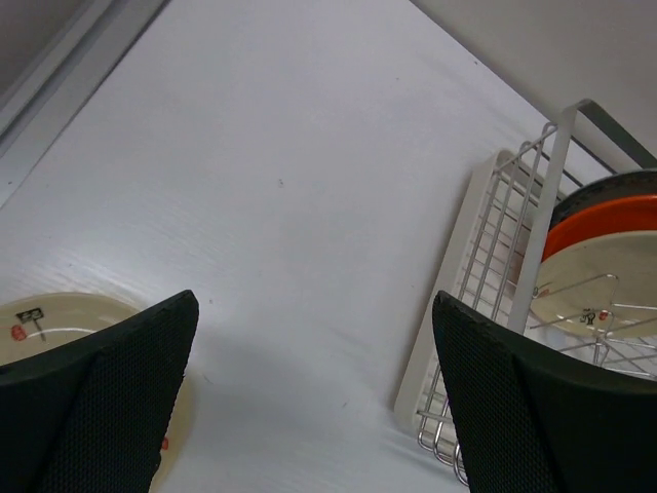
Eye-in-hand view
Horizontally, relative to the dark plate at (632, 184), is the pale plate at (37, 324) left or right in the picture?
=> left
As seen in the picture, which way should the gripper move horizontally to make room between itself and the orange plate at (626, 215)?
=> left
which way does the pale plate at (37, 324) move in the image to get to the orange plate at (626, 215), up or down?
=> up
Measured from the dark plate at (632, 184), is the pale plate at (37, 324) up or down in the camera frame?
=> down
